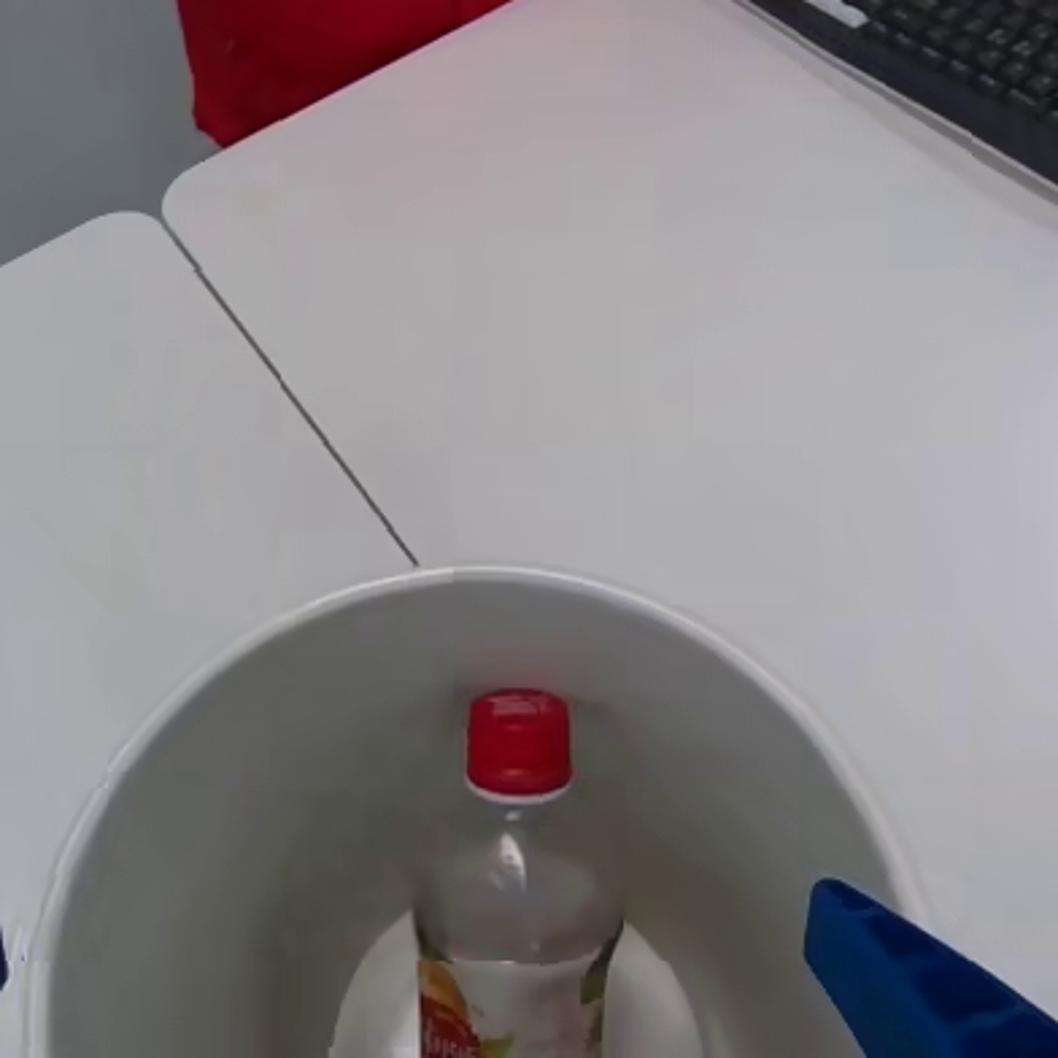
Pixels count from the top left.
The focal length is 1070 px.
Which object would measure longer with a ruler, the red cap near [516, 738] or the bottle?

the bottle

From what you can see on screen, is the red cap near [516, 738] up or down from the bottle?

up

